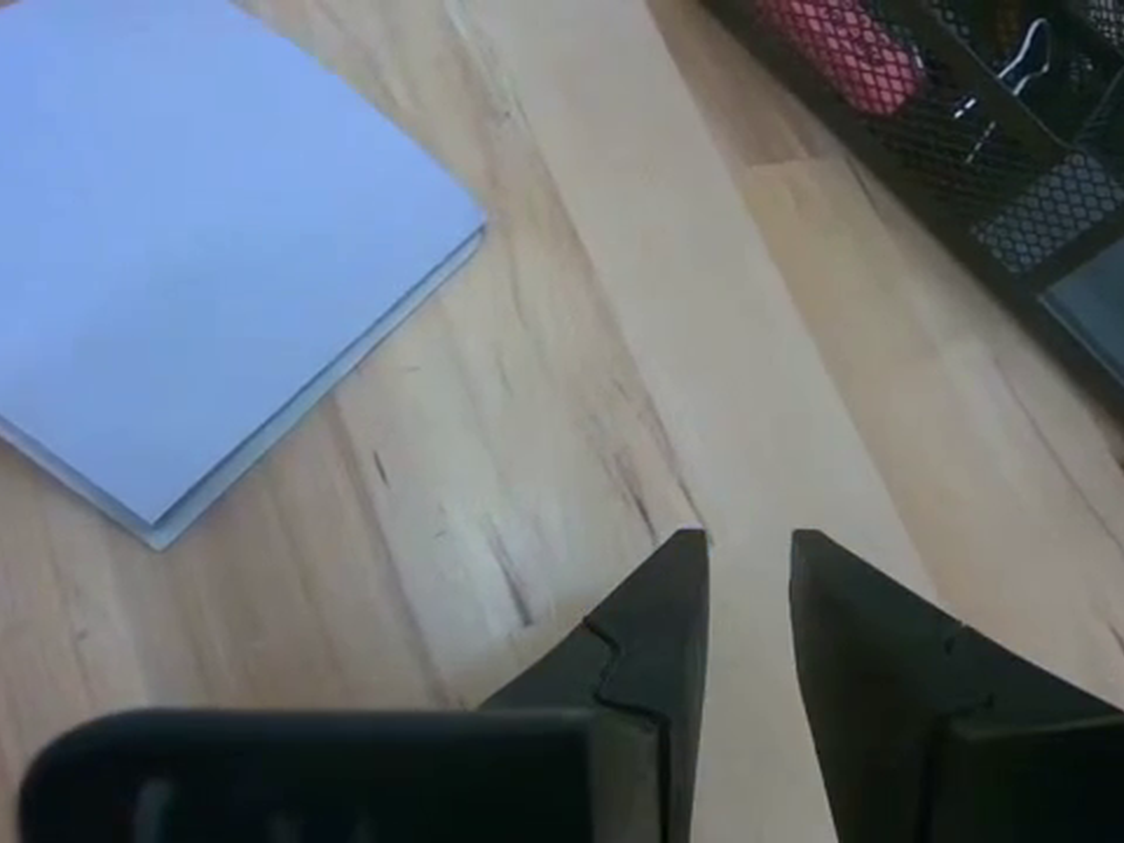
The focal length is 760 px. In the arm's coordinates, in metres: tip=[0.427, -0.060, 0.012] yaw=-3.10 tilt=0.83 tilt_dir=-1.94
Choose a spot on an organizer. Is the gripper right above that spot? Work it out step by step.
Organizer: pixel (1108, 139)
Spot straight below the gripper: (668, 589)
Error right in the image ≈ 0.088 m
Error up in the image ≈ 0.099 m
Image right, in the arm's axes = (cos(yaw), sin(yaw)) = (cos(-3.10), sin(-3.10)) = (-0.999, -0.042)
Image up, in the arm's axes = (-sin(yaw), cos(yaw)) = (0.042, -0.999)
Move = error right × image right + error up × image up = 0.088 × (-0.999, -0.042) + 0.099 × (0.042, -0.999) = (-0.084, -0.103) m
Goal = tip + move = (0.427, -0.060) + (-0.084, -0.103) = (0.343, -0.163) m
Distance to move = √((-0.084)² + (-0.103)²) = 0.133 m
Lined up (within 0.02 m)? 0.133 ≥ 0.02, so no
